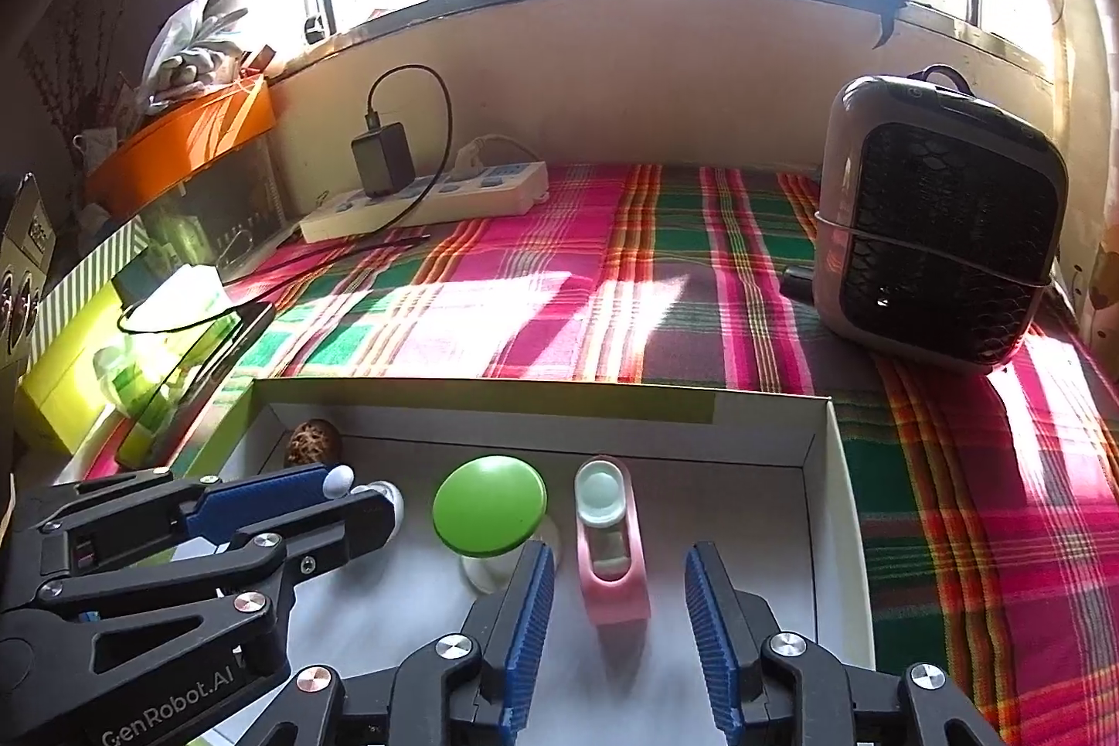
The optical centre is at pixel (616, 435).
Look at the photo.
**Question:** Estimate the offset from the camera to the small heater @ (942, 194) in centimetres, expressed along x right, y down, z forward.
**Answer:** (13.2, -9.7, 13.9)

**Question:** Determine the 3D coordinates of the pink clip in the camera frame, defined as x right, y down, z forward, and express them in centimetres.
**Answer:** (-0.2, 2.5, 13.1)

**Question:** In centimetres, what is the displacement from the camera's optical center to the glossy round green lid? Use the axes x right, y down, z forward.
**Answer:** (-3.5, 2.0, 12.7)

